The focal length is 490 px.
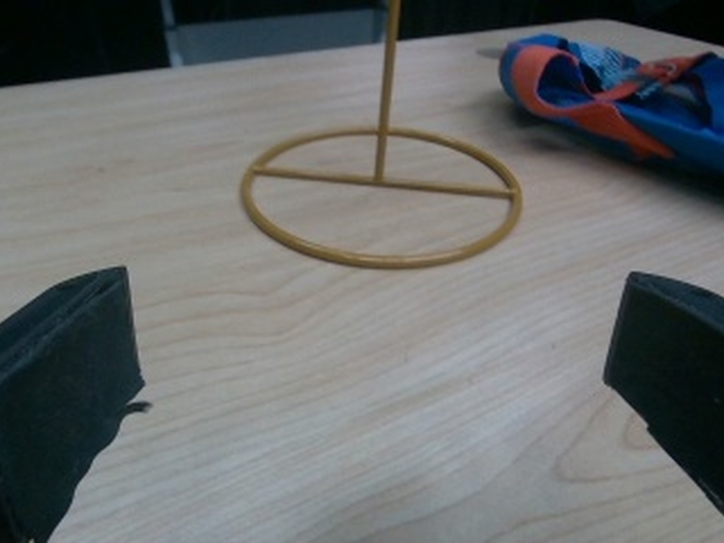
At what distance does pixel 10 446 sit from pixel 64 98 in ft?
1.420

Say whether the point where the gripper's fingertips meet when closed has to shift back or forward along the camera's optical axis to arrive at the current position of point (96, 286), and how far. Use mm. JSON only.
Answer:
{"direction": "back", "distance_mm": 37}

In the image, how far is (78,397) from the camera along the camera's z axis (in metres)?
0.068

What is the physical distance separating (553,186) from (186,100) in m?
0.291

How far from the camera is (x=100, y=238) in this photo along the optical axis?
23.9 cm

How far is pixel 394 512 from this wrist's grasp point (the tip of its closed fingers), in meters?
0.067

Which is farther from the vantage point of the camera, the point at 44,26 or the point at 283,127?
the point at 44,26

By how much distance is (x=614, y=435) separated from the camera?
0.165m

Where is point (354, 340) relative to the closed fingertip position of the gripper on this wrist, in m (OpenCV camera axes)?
(-0.005, 0.019, 0.079)

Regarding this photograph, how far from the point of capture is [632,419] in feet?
0.560

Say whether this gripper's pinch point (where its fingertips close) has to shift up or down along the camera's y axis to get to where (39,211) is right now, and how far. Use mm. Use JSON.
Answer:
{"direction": "up", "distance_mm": 41}

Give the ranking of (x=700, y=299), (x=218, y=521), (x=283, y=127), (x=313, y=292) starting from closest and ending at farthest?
(x=700, y=299)
(x=218, y=521)
(x=313, y=292)
(x=283, y=127)

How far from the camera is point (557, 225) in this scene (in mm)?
267

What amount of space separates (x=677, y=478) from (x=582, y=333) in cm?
6.1

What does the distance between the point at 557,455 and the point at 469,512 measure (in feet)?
0.119

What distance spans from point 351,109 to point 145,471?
31.7 centimetres

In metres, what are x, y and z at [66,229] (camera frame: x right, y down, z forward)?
(-0.153, -0.022, 0.244)

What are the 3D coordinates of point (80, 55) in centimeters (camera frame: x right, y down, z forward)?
(-84.7, -65.1, 141.0)

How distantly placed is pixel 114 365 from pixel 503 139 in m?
0.329

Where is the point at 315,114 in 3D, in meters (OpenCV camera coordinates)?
(-0.037, -0.122, 0.381)

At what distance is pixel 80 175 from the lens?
29.1 centimetres

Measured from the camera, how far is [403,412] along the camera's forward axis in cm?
16.8

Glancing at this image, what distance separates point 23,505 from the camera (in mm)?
57

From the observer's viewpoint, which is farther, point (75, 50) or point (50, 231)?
point (75, 50)

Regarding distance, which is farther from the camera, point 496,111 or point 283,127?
point 496,111

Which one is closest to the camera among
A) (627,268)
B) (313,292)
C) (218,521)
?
(218,521)

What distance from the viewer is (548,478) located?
15.2 centimetres
